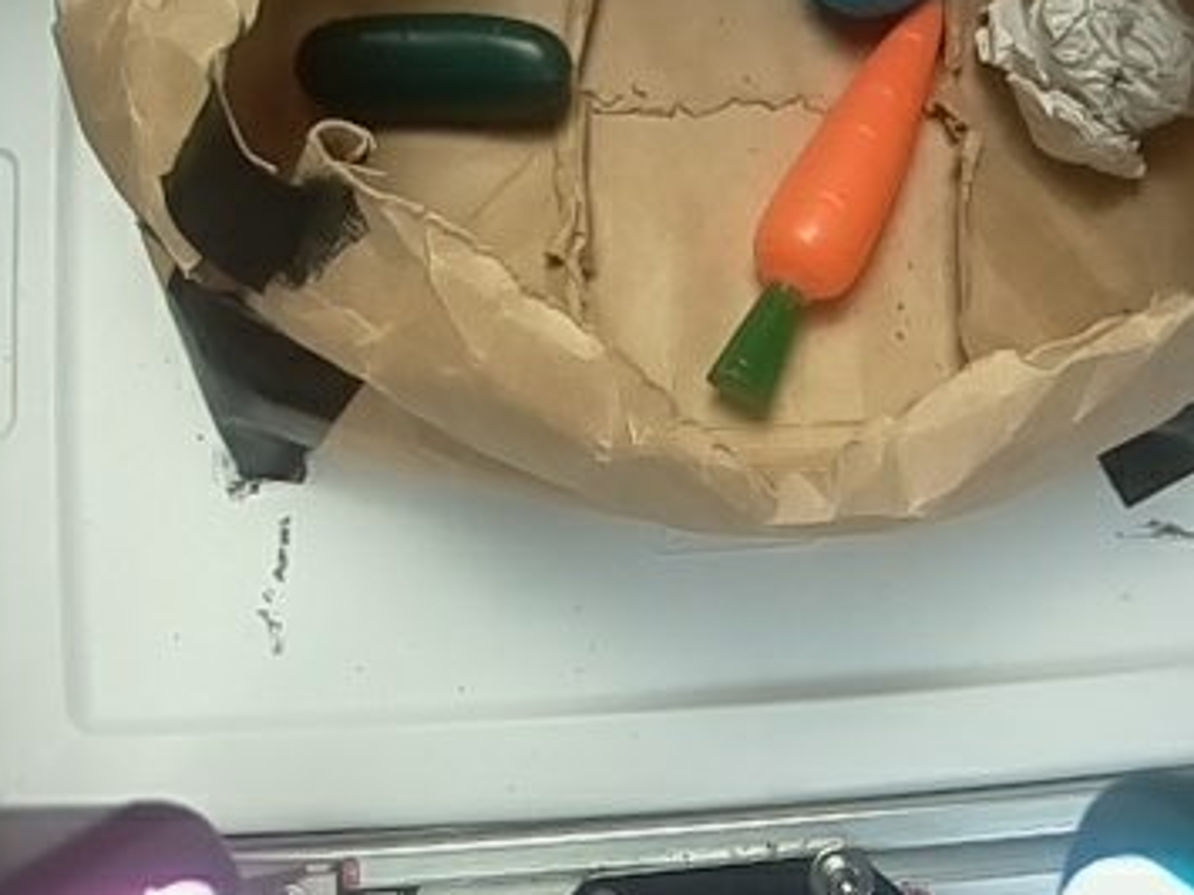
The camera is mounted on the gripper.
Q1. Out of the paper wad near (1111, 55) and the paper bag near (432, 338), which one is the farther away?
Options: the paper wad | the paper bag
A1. the paper wad

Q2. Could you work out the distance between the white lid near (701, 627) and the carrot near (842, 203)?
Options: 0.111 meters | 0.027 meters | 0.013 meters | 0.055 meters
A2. 0.111 meters

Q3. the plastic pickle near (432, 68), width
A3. 0.027 meters.

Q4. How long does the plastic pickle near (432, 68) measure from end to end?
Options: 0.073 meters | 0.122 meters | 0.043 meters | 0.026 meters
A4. 0.073 meters

